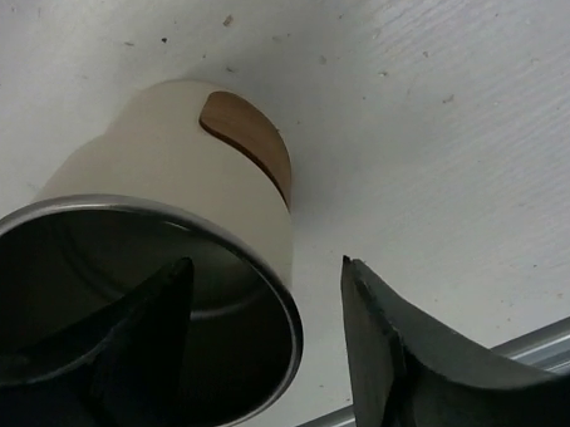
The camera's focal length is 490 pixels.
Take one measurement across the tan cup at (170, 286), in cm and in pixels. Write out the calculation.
Actual size ≈ 7.7 cm
Edge pixels: (63, 166), (272, 400)
Size in pixels = √((272 - 63)² + (400 - 166)²) = 314 px
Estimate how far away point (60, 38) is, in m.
0.156
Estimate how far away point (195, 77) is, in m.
0.162
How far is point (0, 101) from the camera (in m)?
0.169
